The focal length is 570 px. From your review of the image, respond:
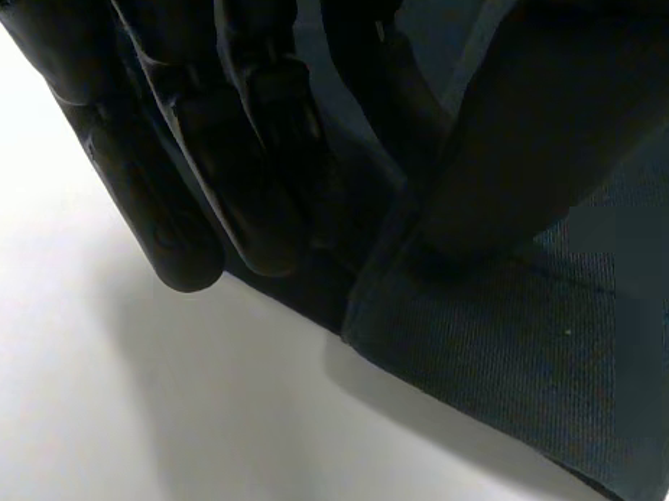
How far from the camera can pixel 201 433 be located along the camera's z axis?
0.524ft

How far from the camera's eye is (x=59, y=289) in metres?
0.190

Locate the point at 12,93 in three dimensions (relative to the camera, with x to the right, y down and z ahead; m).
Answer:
(-0.150, -0.073, 0.267)

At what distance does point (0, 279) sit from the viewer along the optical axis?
7.58 inches

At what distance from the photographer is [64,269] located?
0.194 meters

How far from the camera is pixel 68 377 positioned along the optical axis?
6.58 inches

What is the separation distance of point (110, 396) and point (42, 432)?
0.020m

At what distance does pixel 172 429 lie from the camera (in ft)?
0.527

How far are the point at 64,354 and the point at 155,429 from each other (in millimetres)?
39

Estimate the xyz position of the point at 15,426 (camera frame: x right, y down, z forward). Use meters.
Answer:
(-0.091, 0.050, 0.158)

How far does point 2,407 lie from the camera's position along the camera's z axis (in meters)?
0.163

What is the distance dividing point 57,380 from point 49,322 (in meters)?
0.022

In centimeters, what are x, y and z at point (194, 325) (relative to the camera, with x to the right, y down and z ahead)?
(-4.5, 2.4, 18.3)

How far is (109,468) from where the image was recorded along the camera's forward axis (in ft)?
0.492

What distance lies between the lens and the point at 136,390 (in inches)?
6.59
